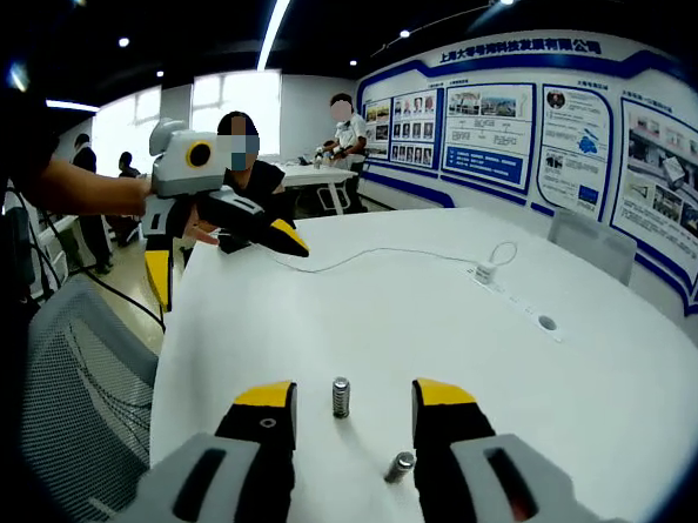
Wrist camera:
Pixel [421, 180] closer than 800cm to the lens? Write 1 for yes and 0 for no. 1
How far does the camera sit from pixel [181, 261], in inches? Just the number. 85.1
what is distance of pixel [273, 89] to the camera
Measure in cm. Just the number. 357.2
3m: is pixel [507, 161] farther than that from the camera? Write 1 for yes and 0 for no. 0
